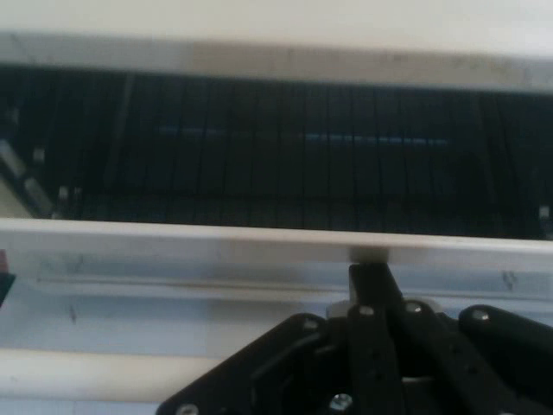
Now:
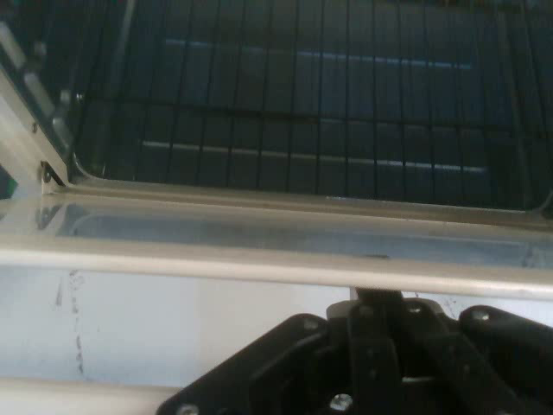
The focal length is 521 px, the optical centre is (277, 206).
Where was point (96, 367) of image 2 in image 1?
out of view
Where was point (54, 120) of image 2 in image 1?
[53, 215]
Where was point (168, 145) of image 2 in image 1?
hidden
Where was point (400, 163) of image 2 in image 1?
hidden
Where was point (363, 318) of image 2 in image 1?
on the gripper
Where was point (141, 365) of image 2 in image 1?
out of view
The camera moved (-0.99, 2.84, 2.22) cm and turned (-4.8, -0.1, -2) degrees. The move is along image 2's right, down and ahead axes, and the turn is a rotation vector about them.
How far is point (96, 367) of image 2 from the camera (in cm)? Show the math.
Match in image 1: out of view, so can't triangulate
Depth by eye ≈ 37.0 cm
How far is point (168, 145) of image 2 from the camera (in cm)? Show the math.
Match in image 1: hidden, so can't triangulate
Depth by eye ≈ 42.3 cm
